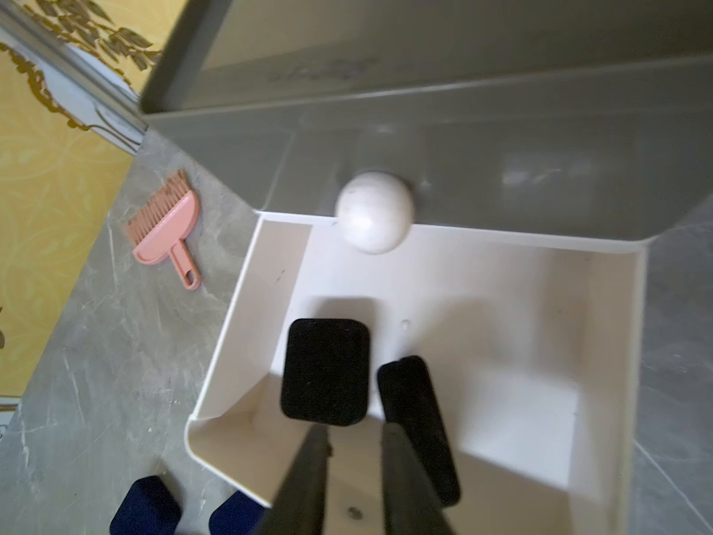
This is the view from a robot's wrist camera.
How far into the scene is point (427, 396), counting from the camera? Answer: About 0.160 metres from the camera.
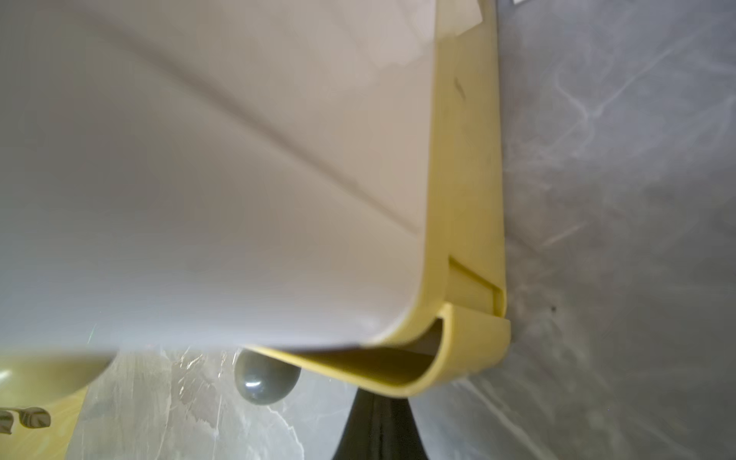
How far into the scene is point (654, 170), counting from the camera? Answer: About 0.089 metres from the camera.
